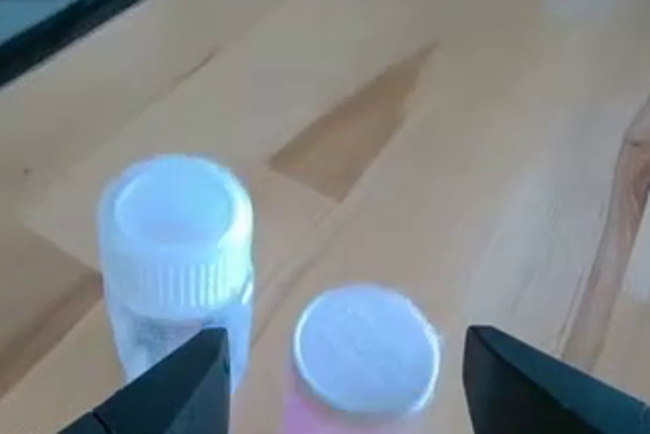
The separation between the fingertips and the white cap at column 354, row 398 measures 0.8 cm.
